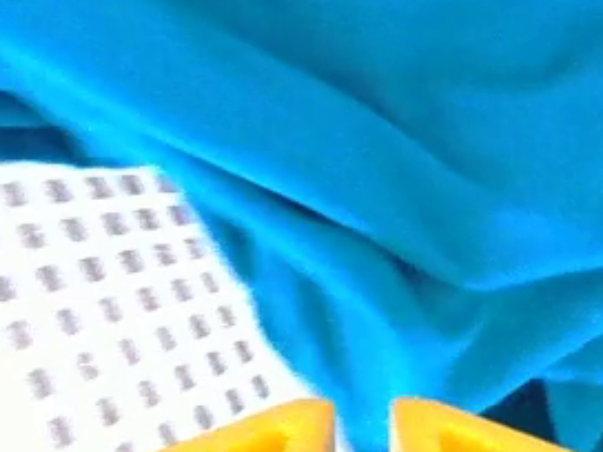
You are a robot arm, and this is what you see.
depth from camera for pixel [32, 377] 17.7 cm.
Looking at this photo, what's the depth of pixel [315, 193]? 13.7 cm.
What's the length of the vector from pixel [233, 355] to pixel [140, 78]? 11.2 cm.
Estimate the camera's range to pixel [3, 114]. 18.4 cm.
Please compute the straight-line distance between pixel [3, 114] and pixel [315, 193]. 8.1 cm.
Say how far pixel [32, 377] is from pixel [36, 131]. 5.7 cm.
